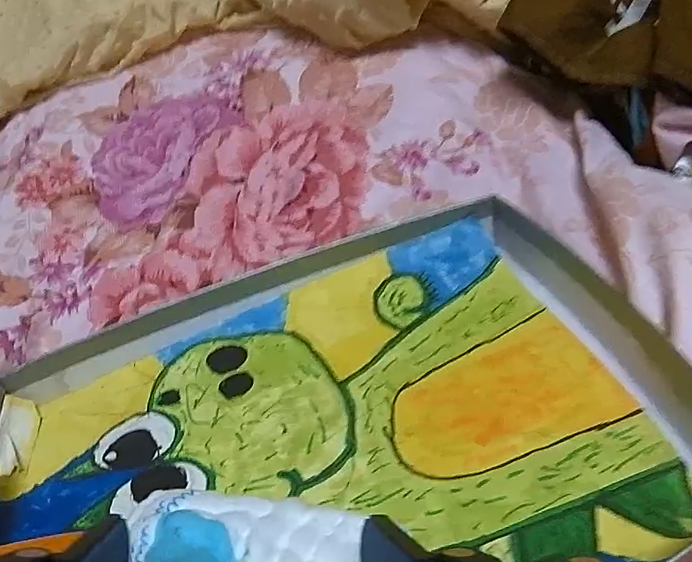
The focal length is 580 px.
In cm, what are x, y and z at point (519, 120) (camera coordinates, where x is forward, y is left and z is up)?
(43.8, -13.9, 13.0)

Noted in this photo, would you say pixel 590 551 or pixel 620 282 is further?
pixel 620 282

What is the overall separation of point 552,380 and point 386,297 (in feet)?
0.369

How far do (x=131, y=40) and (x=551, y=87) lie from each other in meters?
0.372

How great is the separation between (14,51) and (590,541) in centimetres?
62.3

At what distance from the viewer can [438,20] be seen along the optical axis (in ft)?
1.537

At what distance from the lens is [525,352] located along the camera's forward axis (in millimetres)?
288

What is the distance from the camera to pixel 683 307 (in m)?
0.245

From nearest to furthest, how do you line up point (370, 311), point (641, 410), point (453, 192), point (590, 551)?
point (590, 551) → point (641, 410) → point (370, 311) → point (453, 192)

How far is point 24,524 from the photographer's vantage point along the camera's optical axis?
0.254m

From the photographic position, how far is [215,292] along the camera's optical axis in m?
0.344

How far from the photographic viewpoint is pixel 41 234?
0.416 metres

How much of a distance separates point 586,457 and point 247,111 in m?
0.363

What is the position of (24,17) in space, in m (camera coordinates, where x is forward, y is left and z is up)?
(0.506, 0.320, 0.300)

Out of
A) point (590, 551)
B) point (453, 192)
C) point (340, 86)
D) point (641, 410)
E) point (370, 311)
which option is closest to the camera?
point (590, 551)

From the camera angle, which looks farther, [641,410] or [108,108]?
[108,108]

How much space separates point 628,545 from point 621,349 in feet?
0.333

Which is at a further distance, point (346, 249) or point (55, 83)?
point (55, 83)

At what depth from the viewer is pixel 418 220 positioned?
359 millimetres

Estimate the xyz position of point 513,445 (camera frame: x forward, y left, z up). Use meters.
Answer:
(0.244, -0.076, -0.069)

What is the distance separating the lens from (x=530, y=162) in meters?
0.410

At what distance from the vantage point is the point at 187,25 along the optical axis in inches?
19.19

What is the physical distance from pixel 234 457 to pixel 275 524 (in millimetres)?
79
